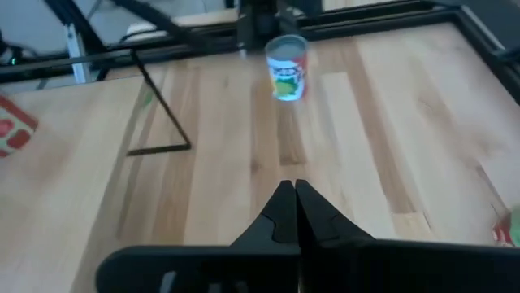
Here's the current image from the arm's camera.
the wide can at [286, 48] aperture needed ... 5.9cm
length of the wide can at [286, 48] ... 10.5cm
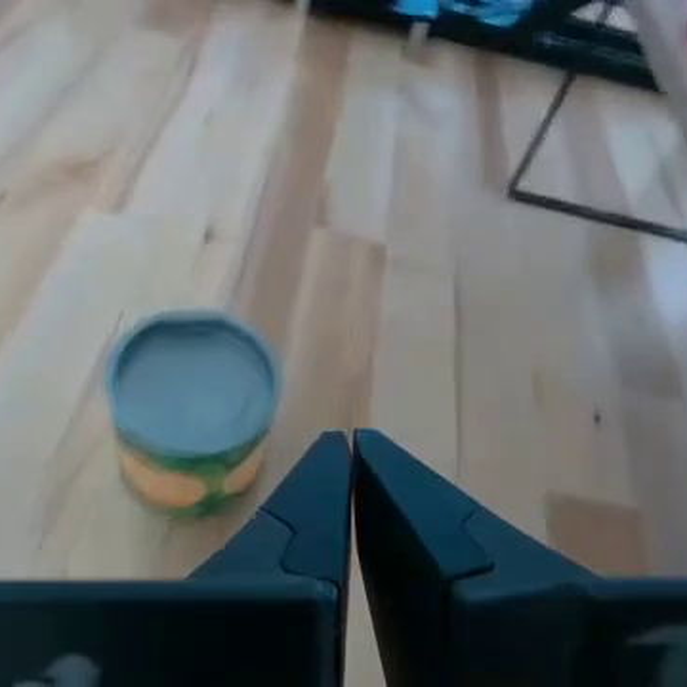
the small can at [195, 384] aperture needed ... 5.9cm
